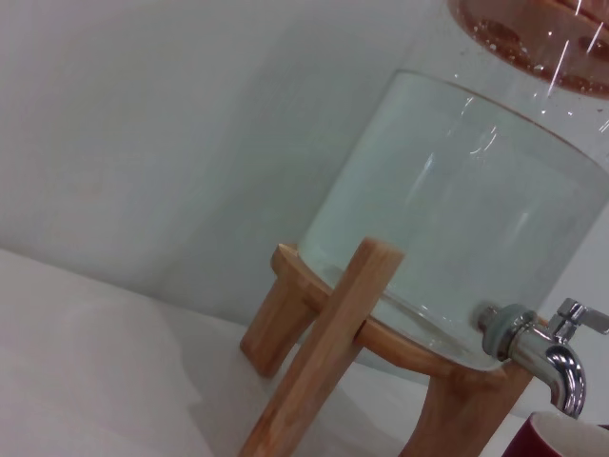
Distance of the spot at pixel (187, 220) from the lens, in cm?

45.2 cm

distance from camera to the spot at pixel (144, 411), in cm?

30.5 cm

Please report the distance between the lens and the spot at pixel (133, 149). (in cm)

41.8 cm

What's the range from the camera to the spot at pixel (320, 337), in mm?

277 mm

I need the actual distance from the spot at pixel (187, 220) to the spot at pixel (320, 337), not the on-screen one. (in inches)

8.2 in

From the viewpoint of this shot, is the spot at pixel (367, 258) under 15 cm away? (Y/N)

N

